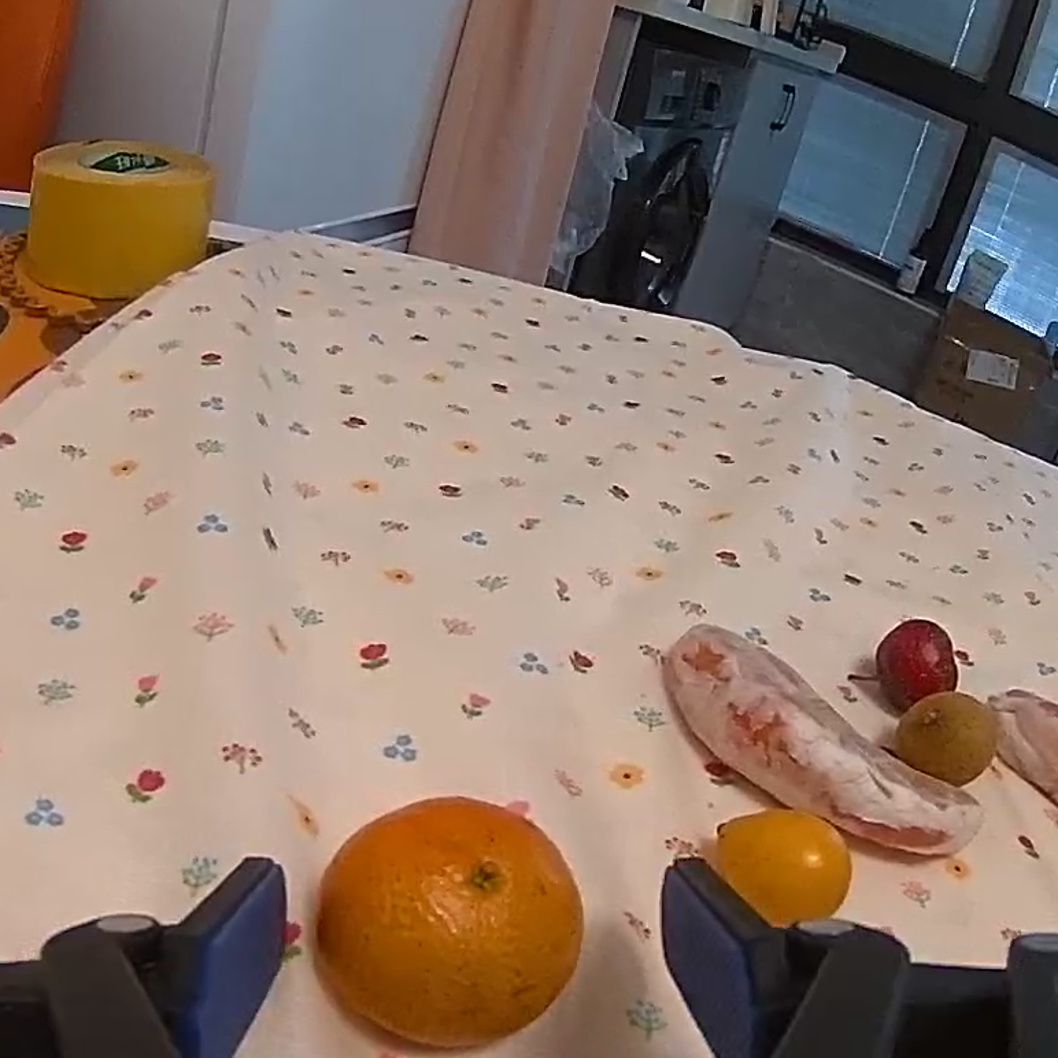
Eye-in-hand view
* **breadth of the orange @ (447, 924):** 4.2 cm
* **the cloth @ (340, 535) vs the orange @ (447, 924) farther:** the cloth
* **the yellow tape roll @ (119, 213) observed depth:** 36.2 cm
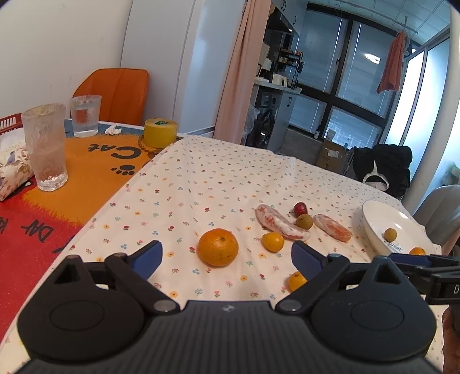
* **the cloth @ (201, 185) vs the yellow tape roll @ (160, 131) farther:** the yellow tape roll
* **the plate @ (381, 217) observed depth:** 37.1 cm
